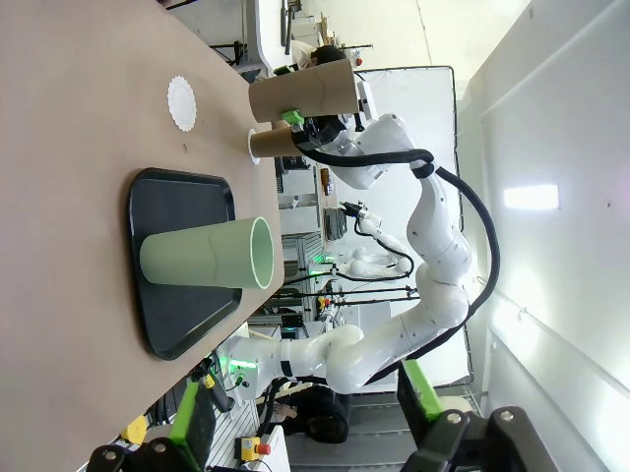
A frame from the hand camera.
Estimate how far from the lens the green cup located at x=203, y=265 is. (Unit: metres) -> That's 0.396 metres.
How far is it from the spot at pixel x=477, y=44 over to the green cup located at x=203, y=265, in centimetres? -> Around 433.7 centimetres, point to point.
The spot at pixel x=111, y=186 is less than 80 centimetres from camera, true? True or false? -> true
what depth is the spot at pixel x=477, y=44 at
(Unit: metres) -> Depth: 3.384 metres.
